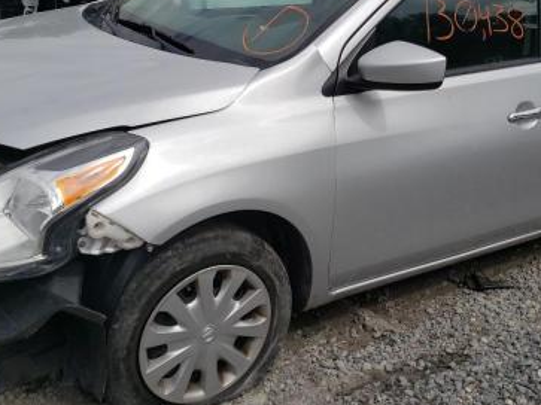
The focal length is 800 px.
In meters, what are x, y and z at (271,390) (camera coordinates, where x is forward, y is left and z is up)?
(3.07, -0.01, -0.70)

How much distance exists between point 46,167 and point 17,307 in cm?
42

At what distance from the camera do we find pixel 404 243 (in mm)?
3221

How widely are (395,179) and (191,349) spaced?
984 mm

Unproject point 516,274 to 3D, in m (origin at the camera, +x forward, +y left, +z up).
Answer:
(4.13, -1.27, -0.37)

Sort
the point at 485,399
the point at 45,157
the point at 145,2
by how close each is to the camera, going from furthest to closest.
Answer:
1. the point at 145,2
2. the point at 485,399
3. the point at 45,157

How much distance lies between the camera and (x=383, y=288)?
12.8 feet

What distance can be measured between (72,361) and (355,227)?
110cm

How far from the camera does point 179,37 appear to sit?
323cm

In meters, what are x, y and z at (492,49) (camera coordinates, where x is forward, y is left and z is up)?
(3.37, -0.95, 0.66)

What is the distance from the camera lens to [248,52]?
2.99 meters

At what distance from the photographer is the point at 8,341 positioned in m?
2.37

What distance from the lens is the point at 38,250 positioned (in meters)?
2.41

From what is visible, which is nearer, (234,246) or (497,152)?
(234,246)

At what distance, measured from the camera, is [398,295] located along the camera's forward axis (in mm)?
3834

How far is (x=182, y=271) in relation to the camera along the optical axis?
8.61 ft

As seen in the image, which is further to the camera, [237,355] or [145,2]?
[145,2]

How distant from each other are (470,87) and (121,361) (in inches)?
68.3

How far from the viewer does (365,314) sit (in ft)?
11.9

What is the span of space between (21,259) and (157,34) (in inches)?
50.1

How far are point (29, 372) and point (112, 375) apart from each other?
255 mm

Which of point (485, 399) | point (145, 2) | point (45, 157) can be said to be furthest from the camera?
point (145, 2)

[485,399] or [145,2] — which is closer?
[485,399]
